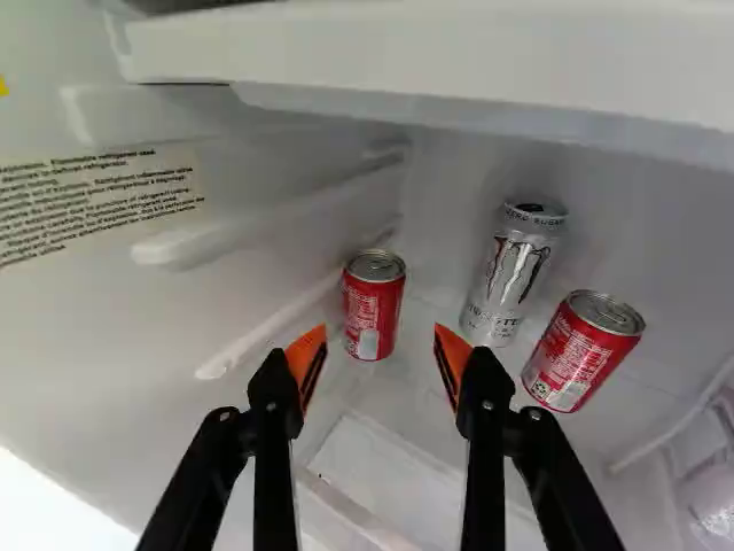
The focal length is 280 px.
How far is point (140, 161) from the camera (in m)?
0.11
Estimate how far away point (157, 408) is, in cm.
15.1
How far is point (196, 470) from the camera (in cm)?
9.7
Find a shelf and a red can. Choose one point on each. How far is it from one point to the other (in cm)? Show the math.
Shelf: at (459, 75), depth ≈ 5.1 cm
Red can: at (375, 313), depth ≈ 24.3 cm
Gap across the image ≈ 6.5 cm
Depth gap = 24.3 - 5.1 = 19.2 cm
Total distance = √(gap across the image² + depth gap²) = √(6.5² + 19.2²) = 20.3 cm
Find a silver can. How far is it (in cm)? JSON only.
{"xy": [505, 279], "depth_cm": 25.6}
